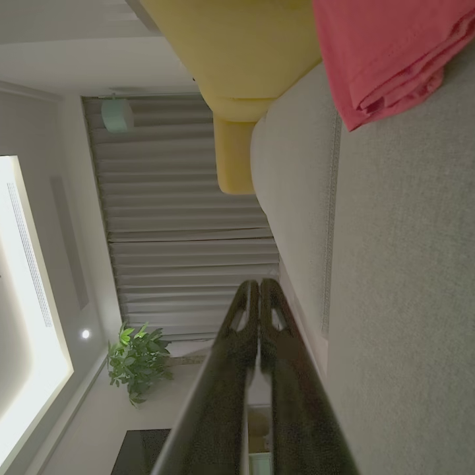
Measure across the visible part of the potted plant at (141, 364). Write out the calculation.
Physical span ≈ 59.3 cm
Edges: (109, 368), (166, 362)
Apparent span = √((166 - 109)² + (368 - 362)²) = 57 px
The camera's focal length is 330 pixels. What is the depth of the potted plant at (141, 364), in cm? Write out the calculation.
Depth = focal length · physical span / apparent span = 330 · 59.3 / 57 = 343.3 cm
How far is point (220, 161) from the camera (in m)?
2.84
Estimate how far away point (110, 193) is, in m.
3.72
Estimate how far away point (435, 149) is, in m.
0.18
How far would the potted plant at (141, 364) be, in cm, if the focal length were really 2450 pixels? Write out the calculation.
Depth = focal length · physical span / apparent span = 2450 · 59.3 / 57 = 2548.9 cm
